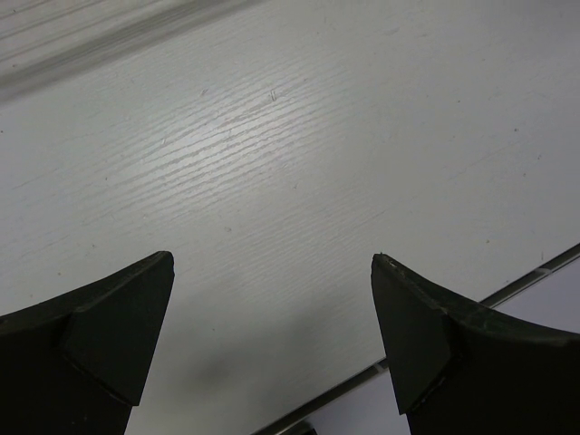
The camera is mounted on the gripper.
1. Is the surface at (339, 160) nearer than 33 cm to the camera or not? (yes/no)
Yes
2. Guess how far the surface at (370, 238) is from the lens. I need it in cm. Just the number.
25.6
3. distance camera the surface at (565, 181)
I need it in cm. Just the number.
27.4
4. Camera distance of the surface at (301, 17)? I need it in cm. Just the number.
25.5
